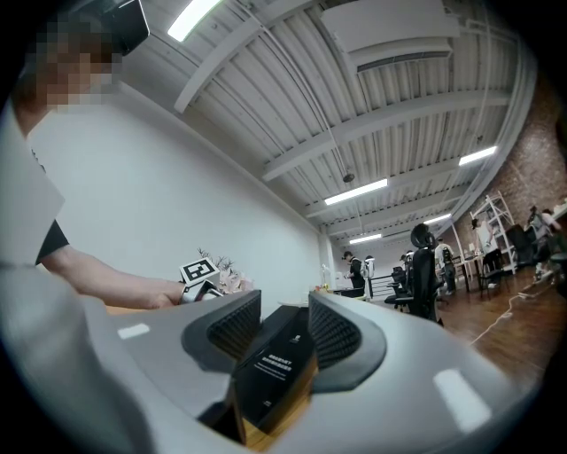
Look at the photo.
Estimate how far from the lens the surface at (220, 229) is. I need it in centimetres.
Approx. 154.4 cm
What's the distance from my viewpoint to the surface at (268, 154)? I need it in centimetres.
Approx. 219.8 cm
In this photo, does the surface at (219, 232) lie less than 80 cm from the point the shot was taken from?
No
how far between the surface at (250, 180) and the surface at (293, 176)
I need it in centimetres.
Approx. 94.9 cm
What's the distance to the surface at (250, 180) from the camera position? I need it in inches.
Approx. 86.5 in
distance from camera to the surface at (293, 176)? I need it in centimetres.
Approx. 268.9 cm
